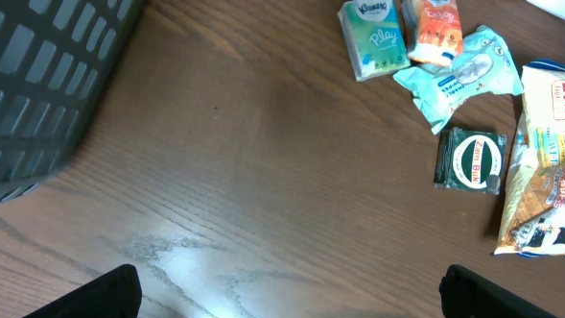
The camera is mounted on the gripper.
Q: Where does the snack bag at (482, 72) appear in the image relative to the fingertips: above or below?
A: above
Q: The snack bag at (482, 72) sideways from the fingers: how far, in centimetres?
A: right: 19.3 centimetres
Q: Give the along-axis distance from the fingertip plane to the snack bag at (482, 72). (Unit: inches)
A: 9.8 inches
